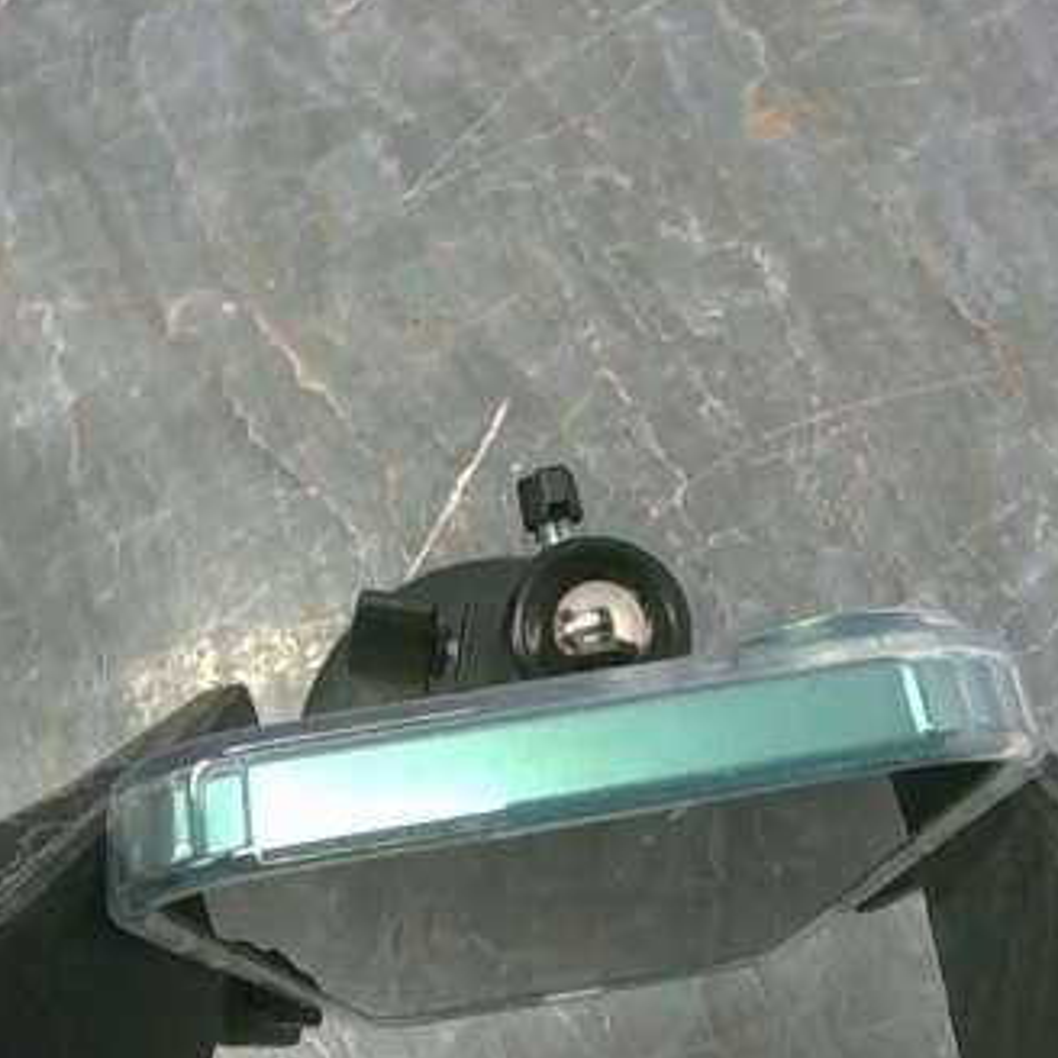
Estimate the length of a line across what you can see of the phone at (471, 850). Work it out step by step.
Real span ≈ 7.6 cm
Edges: (116, 919), (1041, 742)
Apparent span = √((1041 - 116)² + (919 - 742)²) = 942 px
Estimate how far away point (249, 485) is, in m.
0.36
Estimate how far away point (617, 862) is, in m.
0.12
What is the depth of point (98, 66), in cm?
39.0
